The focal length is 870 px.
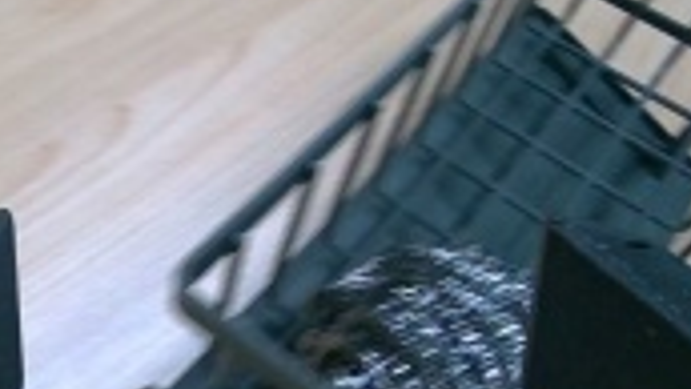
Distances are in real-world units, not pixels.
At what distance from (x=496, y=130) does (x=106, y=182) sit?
0.136 m

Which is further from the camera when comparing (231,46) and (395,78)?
(231,46)

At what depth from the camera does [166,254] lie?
0.931 feet

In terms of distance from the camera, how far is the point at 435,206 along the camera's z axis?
0.949 feet

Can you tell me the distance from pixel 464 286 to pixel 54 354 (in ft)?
0.402

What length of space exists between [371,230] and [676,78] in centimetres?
20.4

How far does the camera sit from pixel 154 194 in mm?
298

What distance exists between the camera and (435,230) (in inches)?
11.18

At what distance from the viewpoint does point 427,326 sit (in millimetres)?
209

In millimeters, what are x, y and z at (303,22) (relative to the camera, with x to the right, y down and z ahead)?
(-19, -73, 375)

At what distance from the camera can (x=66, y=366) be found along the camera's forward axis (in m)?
0.250

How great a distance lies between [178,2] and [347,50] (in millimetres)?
74

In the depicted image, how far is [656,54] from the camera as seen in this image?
1.392 feet

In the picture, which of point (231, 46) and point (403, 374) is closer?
point (403, 374)

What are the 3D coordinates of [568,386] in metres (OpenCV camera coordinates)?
(0.022, 0.020, 0.094)

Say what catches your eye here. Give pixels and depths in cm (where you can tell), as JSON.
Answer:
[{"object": "dark wire basket", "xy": [628, 62]}, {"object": "steel wool scourer", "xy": [427, 346], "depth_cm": 20.6}]

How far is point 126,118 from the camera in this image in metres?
0.316
